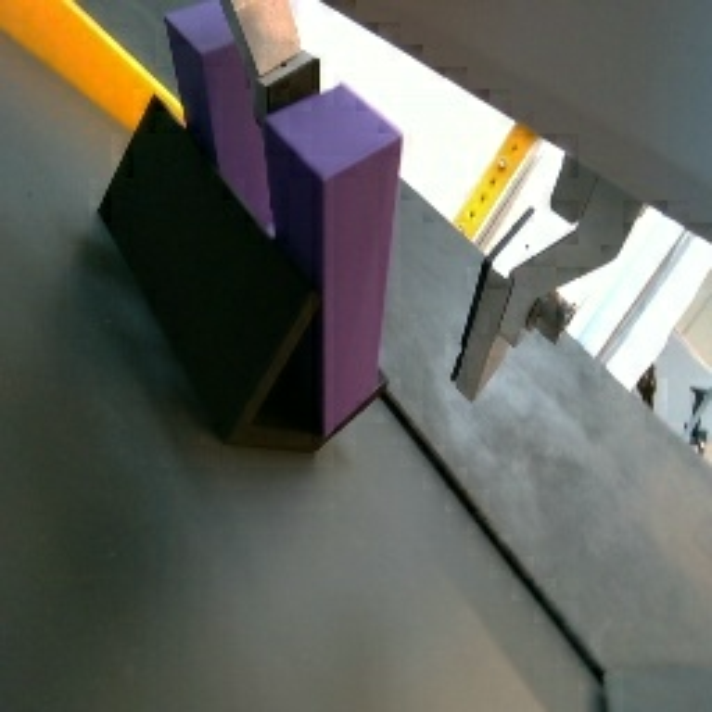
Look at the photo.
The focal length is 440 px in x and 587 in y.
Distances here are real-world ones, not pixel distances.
Tell me the distance between point column 198, row 318 and point column 204, row 104. A rough figure will do. Tell me briefly.
Roughly 61 mm in a straight line.

Tell me the distance between point column 62, row 37 and point column 232, row 107. A rough figure will do. Tell me briefly.
Roughly 238 mm in a straight line.

Tell me the distance between point column 68, row 257 and point column 93, row 552. A rough figure will do. Tell me briefly.
Roughly 102 mm in a straight line.

Depth difference? point column 62, row 37 vs. point column 232, row 107. A rough figure will do. Tell me briefly.
That's about 144 mm.

How far away does point column 307, row 321 sit from the point where this was shot? A rough figure will do. Tell me briefly.
It's 142 mm away.

what depth is point column 198, row 318 at
A rough figure will do. Tell me briefly.
About 160 mm.

Which is more close to camera, point column 93, row 552 or point column 68, row 257? Tell me briefly.
Point column 93, row 552 is nearer the lens.

